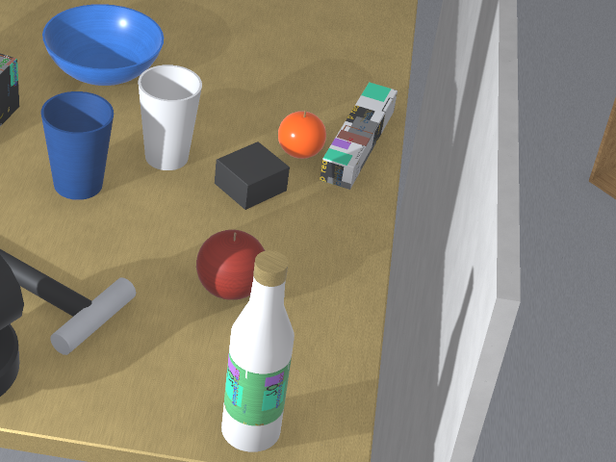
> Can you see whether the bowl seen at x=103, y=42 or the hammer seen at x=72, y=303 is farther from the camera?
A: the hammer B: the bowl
B
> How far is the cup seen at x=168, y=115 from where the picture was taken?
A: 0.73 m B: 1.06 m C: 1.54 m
C
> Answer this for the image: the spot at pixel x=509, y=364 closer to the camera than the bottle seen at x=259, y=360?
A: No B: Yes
A
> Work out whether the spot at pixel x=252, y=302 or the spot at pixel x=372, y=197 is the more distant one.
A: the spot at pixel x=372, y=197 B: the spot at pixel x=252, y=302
A
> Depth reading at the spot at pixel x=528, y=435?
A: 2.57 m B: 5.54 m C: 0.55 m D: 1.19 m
A
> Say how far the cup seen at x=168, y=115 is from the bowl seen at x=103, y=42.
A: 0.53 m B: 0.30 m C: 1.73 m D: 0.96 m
B
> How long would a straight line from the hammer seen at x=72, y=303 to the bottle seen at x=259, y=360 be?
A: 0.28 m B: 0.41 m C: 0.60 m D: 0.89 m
A
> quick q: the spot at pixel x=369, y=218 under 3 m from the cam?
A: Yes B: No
A
